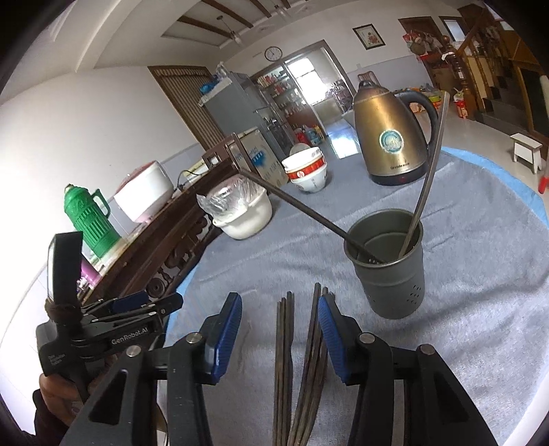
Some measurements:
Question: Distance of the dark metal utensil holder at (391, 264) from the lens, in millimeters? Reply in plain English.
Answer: From the viewpoint of this photo, the dark metal utensil holder at (391, 264) is 154 millimeters away.

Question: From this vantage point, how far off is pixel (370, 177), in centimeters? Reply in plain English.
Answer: Relative to the camera, pixel (370, 177) sits at a depth of 49.1 centimeters.

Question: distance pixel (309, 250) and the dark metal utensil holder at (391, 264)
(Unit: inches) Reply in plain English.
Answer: The straight-line distance between pixel (309, 250) and the dark metal utensil holder at (391, 264) is 9.7 inches.

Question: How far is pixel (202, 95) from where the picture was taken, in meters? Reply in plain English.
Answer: Measured from the camera, pixel (202, 95) is 2.553 meters away.

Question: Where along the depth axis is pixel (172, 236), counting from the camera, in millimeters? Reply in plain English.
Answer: Pixel (172, 236) appears at a camera distance of 622 millimeters.

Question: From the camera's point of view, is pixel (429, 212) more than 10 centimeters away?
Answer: yes

